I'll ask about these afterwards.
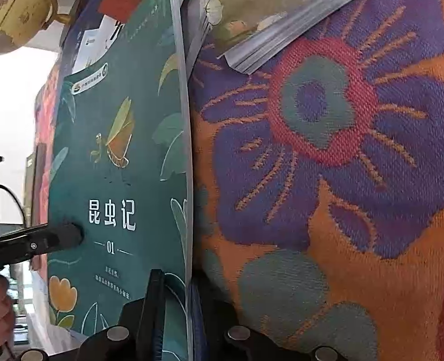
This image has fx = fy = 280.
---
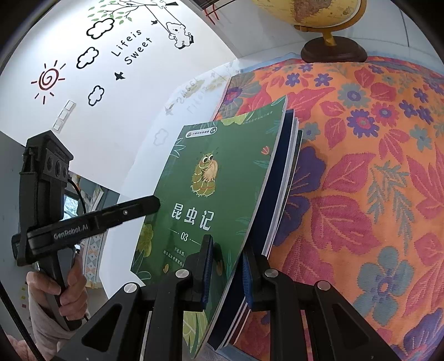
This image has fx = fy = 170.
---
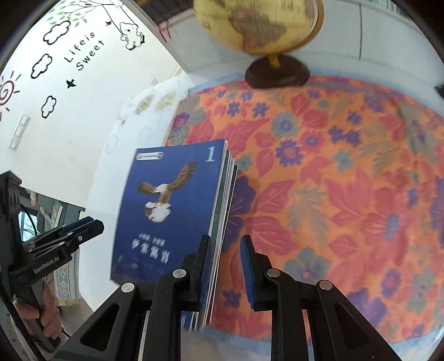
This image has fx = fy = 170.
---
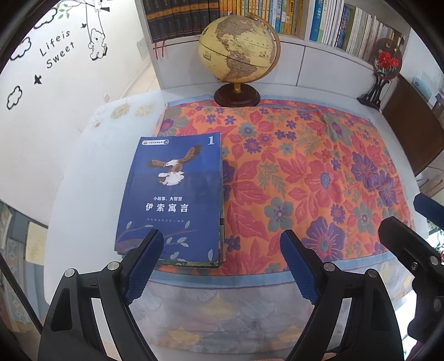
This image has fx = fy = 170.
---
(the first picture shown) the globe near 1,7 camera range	0.272 m
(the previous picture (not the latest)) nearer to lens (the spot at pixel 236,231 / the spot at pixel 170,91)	the spot at pixel 236,231
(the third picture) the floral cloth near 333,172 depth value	0.167 m
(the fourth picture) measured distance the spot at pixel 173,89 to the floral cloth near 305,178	0.518 m
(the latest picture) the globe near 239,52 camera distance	0.271 m
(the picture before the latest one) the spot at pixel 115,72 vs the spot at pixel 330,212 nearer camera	the spot at pixel 330,212
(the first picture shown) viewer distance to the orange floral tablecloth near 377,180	0.070 m
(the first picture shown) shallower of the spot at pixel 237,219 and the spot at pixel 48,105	the spot at pixel 237,219
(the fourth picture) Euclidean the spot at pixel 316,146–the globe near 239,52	0.281 m
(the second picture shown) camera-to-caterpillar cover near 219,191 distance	0.144 m
